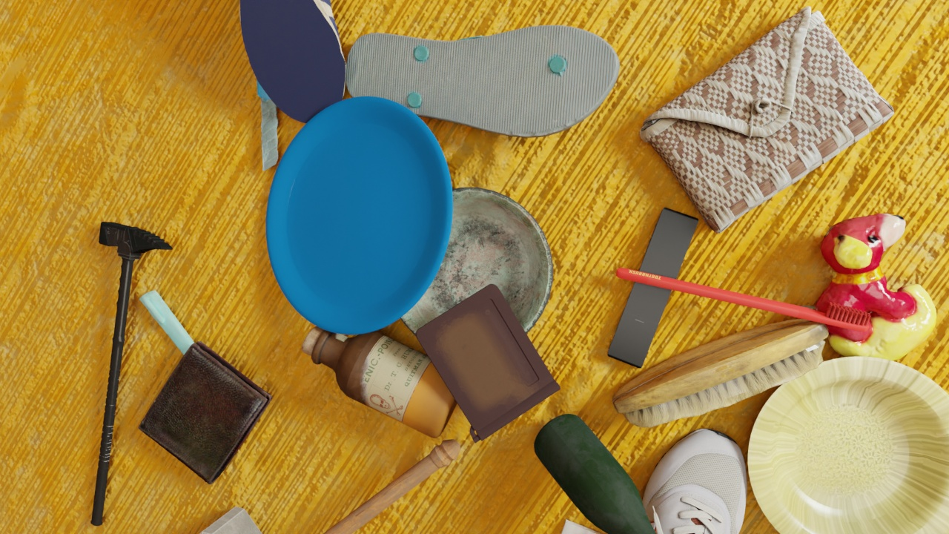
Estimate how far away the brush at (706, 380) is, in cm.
61.2
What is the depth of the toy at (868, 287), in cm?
59.7
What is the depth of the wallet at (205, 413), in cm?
69.9
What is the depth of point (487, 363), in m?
0.604
